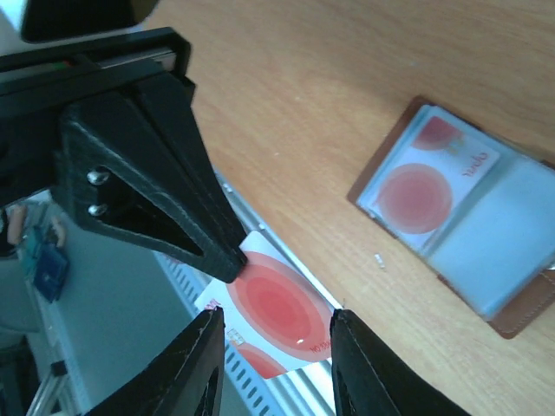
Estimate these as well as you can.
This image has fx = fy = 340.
What's the range from the camera to the card holder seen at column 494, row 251 (cm)?
approximately 20.9 centimetres
Tell me which way, left or right, the TCP should go for the card holder.
right
